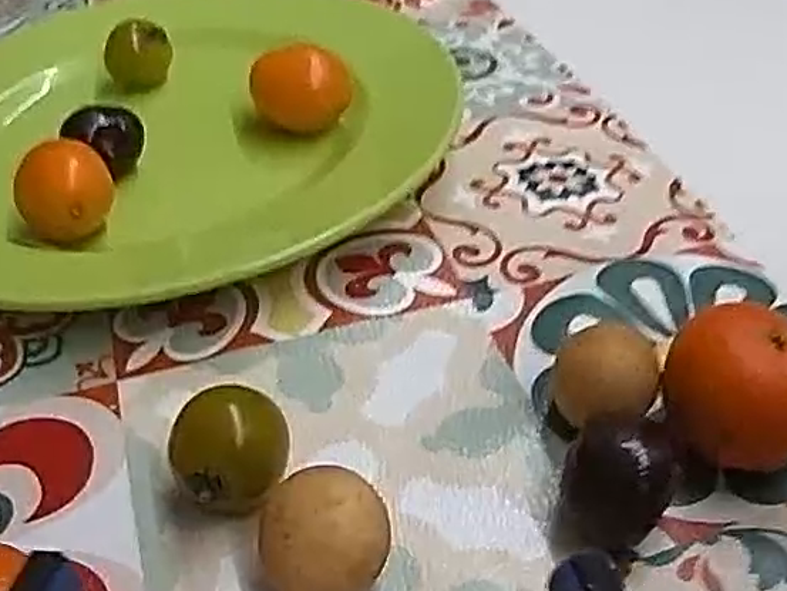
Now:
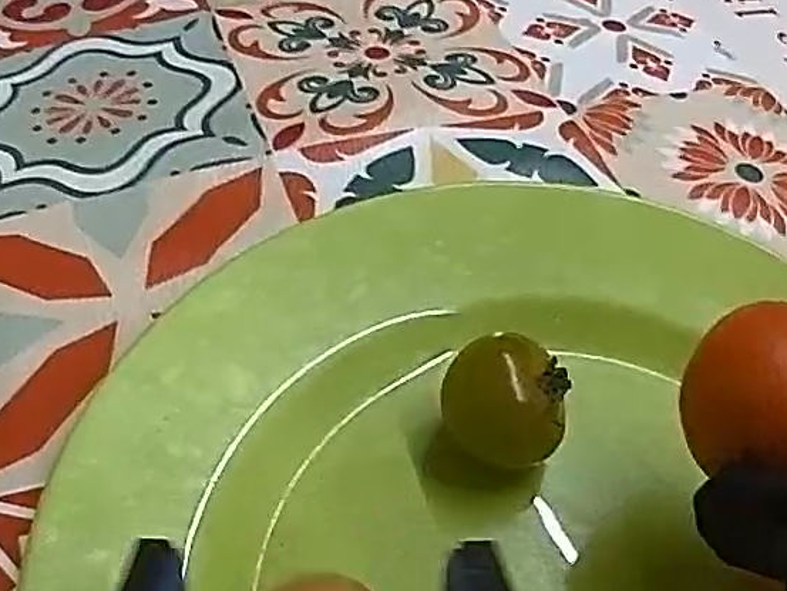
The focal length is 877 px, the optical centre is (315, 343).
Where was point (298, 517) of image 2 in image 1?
[28, 114]
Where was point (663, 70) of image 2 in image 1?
out of view
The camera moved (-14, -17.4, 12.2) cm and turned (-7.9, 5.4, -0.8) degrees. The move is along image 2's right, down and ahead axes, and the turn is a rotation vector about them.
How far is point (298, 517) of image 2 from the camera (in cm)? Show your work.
Same point in image 1: (28, 114)
Lens distortion: too large to triangulate
Depth by eye ≈ 18.0 cm
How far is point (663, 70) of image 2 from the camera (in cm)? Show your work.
Same point in image 1: out of view, so can't triangulate
Depth by eye ≈ 29.5 cm
